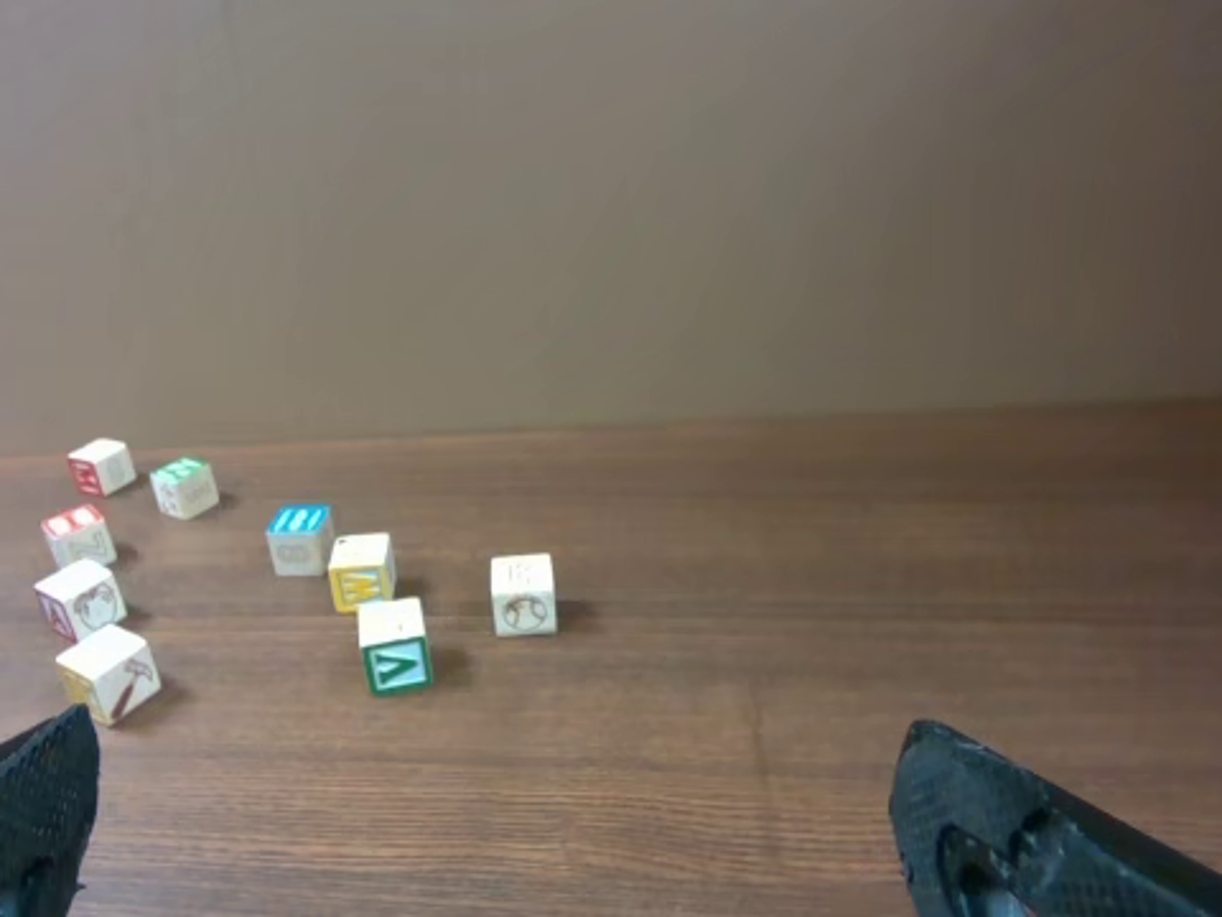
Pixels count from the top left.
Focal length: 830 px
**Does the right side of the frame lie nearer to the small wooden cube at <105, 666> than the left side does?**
no

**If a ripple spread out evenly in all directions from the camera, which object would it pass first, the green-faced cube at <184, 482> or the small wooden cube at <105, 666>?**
the small wooden cube

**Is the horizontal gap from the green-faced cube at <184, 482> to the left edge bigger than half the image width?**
no

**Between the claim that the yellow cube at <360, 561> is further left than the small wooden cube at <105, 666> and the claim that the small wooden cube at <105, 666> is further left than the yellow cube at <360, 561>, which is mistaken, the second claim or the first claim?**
the first claim

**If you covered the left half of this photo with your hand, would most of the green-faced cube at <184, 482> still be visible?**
no

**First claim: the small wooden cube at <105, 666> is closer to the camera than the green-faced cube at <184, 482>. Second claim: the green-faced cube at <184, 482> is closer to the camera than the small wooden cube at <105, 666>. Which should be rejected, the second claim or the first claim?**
the second claim

